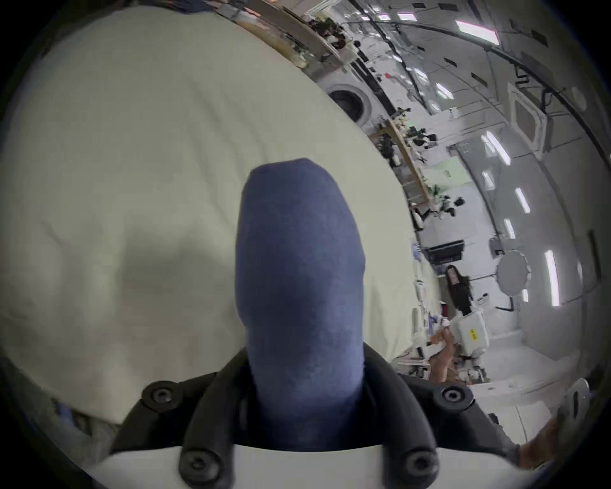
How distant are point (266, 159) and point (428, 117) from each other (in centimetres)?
785.5

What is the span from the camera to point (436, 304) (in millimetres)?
2166

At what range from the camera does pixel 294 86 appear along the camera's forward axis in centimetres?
47.1

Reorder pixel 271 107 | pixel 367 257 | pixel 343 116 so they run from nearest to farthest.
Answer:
pixel 271 107
pixel 367 257
pixel 343 116

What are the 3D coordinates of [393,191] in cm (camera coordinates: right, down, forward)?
(54.0, -32.7, 100.2)

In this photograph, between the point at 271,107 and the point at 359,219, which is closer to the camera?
the point at 271,107

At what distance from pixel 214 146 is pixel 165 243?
149 millimetres

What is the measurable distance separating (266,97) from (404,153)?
1.664 metres

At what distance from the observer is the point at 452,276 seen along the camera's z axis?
340mm

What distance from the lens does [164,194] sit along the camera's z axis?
0.152m

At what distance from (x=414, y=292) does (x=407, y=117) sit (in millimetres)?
7123

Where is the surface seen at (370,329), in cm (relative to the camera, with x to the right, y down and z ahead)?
(15.8, 20.6, 39.4)

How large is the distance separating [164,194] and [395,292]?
26.37 inches

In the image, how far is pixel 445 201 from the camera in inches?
127.61

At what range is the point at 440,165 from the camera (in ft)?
13.653

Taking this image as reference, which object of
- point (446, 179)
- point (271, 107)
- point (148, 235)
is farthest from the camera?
point (446, 179)

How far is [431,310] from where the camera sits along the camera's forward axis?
1761mm

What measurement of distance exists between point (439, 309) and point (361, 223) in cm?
327.6

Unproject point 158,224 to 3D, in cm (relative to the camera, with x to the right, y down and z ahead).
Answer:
(-14.9, -2.0, 14.4)

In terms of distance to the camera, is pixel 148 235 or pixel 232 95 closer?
pixel 148 235

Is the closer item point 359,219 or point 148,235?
point 148,235

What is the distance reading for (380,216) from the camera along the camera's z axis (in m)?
0.642

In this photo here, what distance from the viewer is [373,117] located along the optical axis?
1.191 meters
